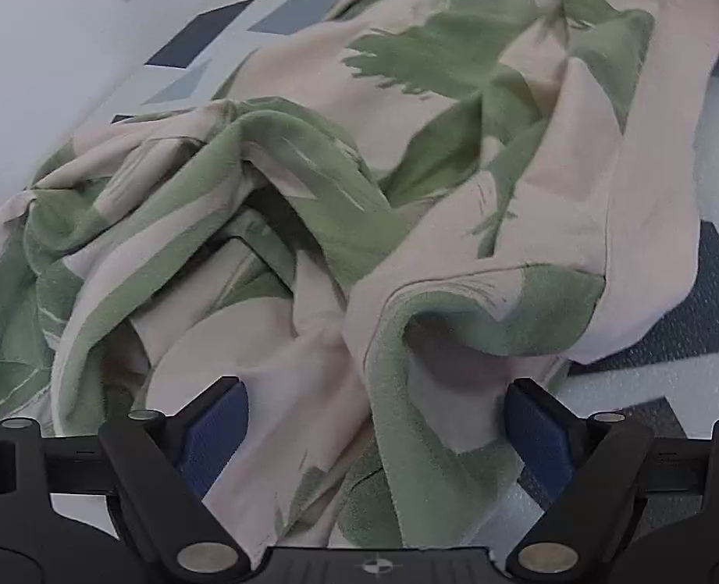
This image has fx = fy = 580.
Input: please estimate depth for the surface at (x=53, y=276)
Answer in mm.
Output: 219 millimeters.
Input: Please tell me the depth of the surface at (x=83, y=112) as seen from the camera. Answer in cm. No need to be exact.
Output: 47 centimeters.
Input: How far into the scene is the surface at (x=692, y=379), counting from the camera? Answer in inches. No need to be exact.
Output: 7 inches.
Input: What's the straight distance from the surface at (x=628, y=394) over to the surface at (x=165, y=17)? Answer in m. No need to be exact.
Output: 0.53 meters.
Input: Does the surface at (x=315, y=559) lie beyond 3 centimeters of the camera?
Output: Yes.
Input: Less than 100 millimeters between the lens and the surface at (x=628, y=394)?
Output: No.
